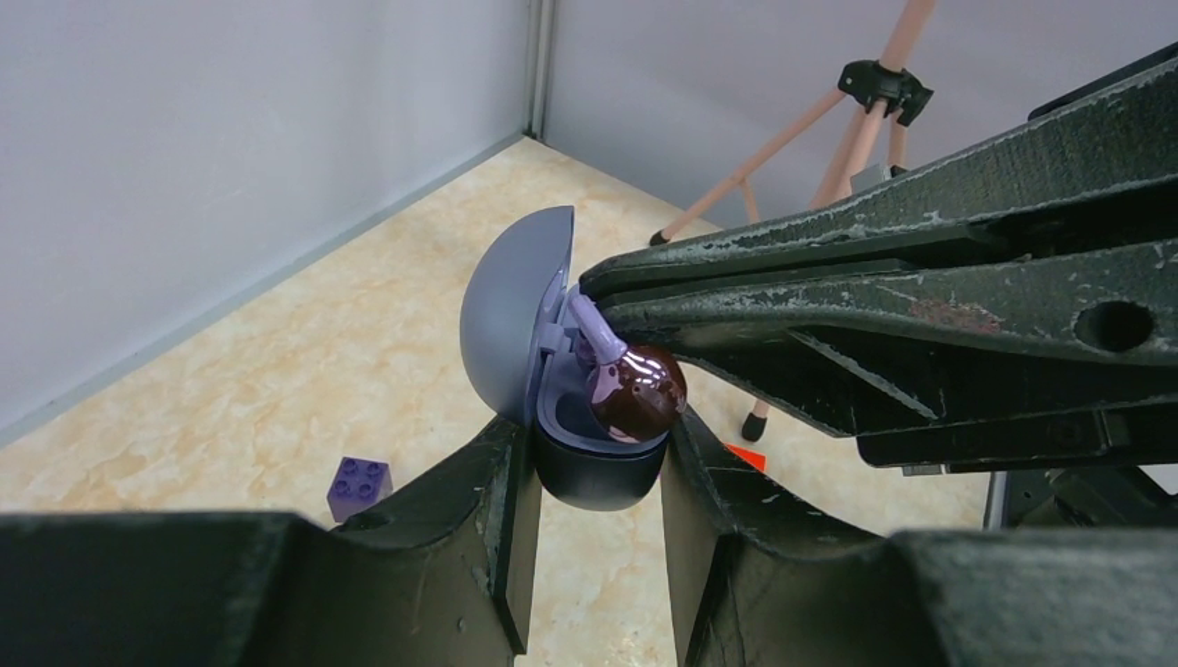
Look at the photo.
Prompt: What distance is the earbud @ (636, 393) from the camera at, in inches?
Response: 4.1 in

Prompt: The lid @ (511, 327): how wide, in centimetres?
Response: 1.8 cm

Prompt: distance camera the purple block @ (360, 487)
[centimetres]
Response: 39.9 cm

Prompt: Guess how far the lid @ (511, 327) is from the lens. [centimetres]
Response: 10.8 cm

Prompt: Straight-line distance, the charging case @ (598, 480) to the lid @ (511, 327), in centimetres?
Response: 3.3 cm

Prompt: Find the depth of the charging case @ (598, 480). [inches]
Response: 4.4 in

